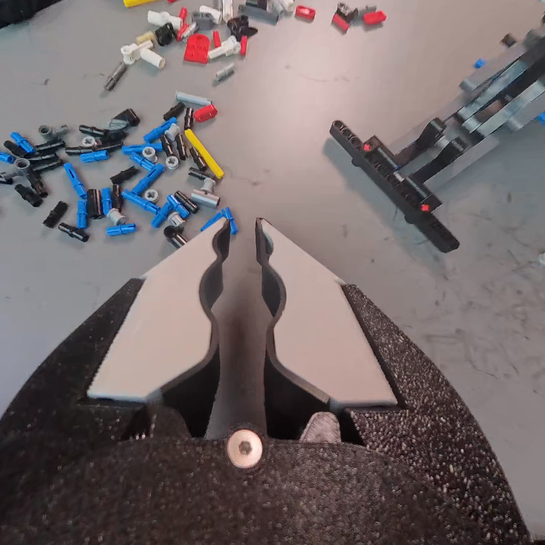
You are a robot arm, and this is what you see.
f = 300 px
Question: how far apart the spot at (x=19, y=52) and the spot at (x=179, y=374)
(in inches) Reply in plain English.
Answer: The distance from the spot at (x=19, y=52) to the spot at (x=179, y=374) is 10.1 in.

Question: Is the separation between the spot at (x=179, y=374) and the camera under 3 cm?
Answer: No

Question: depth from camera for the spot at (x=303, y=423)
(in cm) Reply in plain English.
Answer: The spot at (x=303, y=423) has a depth from the camera of 7.9 cm.

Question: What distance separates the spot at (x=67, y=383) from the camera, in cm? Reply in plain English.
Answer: Looking through the camera, the spot at (x=67, y=383) is about 6.3 cm away.

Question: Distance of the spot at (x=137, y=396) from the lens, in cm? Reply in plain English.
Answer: Relative to the camera, the spot at (x=137, y=396) sits at a depth of 6.2 cm.

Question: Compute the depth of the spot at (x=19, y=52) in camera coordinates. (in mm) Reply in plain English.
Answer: In this image, the depth of the spot at (x=19, y=52) is roughly 179 mm.

